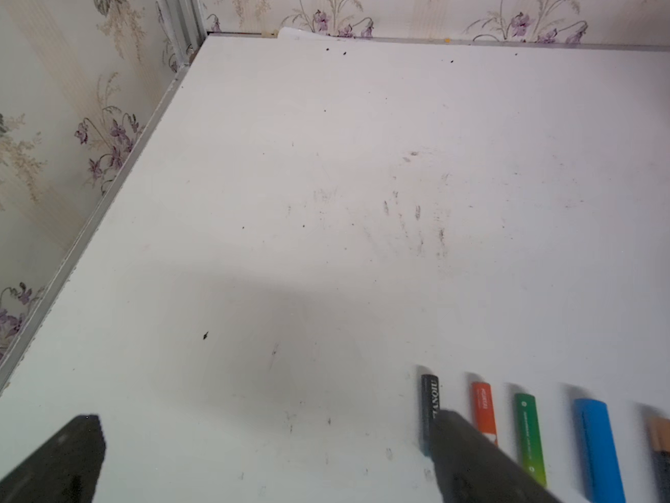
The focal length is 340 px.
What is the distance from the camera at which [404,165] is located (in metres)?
0.332

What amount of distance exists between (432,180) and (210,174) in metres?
0.207

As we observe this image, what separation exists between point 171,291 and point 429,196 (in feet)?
0.753

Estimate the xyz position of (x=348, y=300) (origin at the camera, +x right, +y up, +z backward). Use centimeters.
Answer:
(0.7, -3.3, -26.2)

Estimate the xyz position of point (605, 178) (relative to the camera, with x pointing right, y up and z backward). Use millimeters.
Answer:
(219, 58, -331)

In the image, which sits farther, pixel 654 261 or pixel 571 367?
pixel 654 261

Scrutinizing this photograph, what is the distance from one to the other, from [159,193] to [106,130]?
13.9cm

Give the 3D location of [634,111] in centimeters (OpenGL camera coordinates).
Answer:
(27.2, 12.4, -37.3)

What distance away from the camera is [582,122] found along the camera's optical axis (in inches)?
14.32

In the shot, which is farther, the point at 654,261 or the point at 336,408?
the point at 654,261

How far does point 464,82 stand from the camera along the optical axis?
393mm

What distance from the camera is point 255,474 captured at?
0.674ft

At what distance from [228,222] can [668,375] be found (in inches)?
12.12

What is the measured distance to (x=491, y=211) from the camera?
1.012 ft

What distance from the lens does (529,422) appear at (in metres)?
0.223

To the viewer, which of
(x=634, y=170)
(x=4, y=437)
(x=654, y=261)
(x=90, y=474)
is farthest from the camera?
(x=634, y=170)

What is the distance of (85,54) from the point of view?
31.0 centimetres

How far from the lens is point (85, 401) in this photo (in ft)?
0.704

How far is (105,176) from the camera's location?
0.366 meters

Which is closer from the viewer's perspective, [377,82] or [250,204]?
[250,204]

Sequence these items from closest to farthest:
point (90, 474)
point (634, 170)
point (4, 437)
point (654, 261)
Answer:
point (90, 474), point (4, 437), point (654, 261), point (634, 170)

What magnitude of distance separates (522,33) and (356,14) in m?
0.199

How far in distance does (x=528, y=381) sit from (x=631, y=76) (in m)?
0.334
